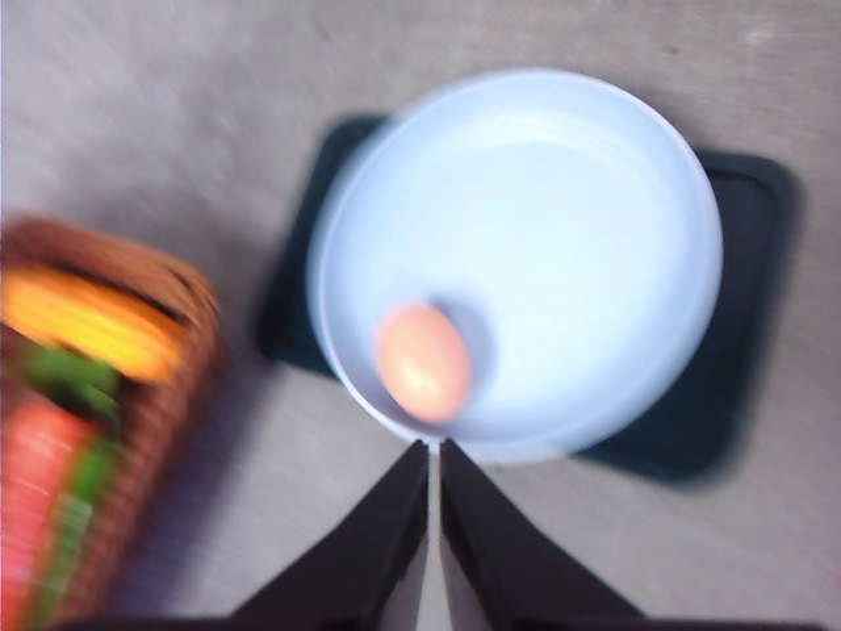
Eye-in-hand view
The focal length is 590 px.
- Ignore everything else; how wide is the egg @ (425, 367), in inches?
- 1.7 inches
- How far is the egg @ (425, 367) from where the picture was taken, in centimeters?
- 27.4 centimeters
